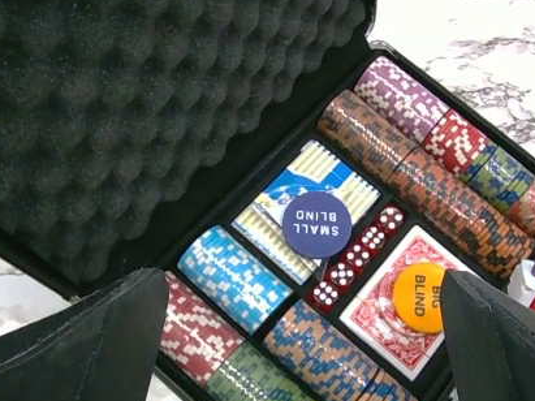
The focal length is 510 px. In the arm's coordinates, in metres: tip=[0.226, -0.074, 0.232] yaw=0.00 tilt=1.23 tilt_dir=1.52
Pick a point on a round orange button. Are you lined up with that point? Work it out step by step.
Round orange button: pixel (418, 283)
Spot straight below the gripper: (274, 349)
Offset right in the image: about 0.097 m
Offset up in the image: about 0.046 m
Image right, in the arm's axes = (cos(yaw), sin(yaw)) = (cos(0.00), sin(0.00)) = (1.000, 0.000)
Image up, in the arm's axes = (-sin(yaw), cos(yaw)) = (0.000, 1.000)
Move = offset right * image right + offset up * image up = 0.097 * (1.000, 0.000) + 0.046 * (0.000, 1.000) = (0.097, 0.046) m
New position = tip + move = (0.226, -0.074) + (0.097, 0.046) = (0.323, -0.028) m
Distance to move = sqrt(0.097^2 + 0.046^2) = 0.107 m
Lined up (within 0.02 m)? 0.107 >= 0.02, so no
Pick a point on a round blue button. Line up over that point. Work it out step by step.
Round blue button: pixel (316, 225)
Spot straight below the gripper: (274, 349)
Offset right in the image: about 0.026 m
Offset up in the image: about 0.083 m
Image right, in the arm's axes = (cos(yaw), sin(yaw)) = (cos(0.00), sin(0.00)) = (1.000, 0.000)
Image up, in the arm's axes = (-sin(yaw), cos(yaw)) = (0.000, 1.000)
Move = offset right * image right + offset up * image up = 0.026 * (1.000, 0.000) + 0.083 * (0.000, 1.000) = (0.026, 0.083) m
New position = tip + move = (0.226, -0.074) + (0.026, 0.083) = (0.252, 0.009) m
Distance to move = sqrt(0.026^2 + 0.083^2) = 0.087 m
Lined up already (within 0.02 m)? 0.087 >= 0.02, so no
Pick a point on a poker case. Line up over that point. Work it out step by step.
Poker case: pixel (123, 65)
Spot straight below the gripper: (274, 349)
Offset right in the image: about -0.081 m
Offset up in the image: about 0.119 m
Image right, in the arm's axes = (cos(yaw), sin(yaw)) = (cos(0.00), sin(0.00)) = (1.000, 0.000)
Image up, in the arm's axes = (-sin(yaw), cos(yaw)) = (0.000, 1.000)
Move = offset right * image right + offset up * image up = -0.081 * (1.000, 0.000) + 0.119 * (0.000, 1.000) = (-0.081, 0.119) m
New position = tip + move = (0.226, -0.074) + (-0.081, 0.119) = (0.145, 0.045) m
Distance to move = sqrt((-0.081)^2 + 0.119^2) = 0.144 m
Lined up already (within 0.02 m)? 0.144 >= 0.02, so no
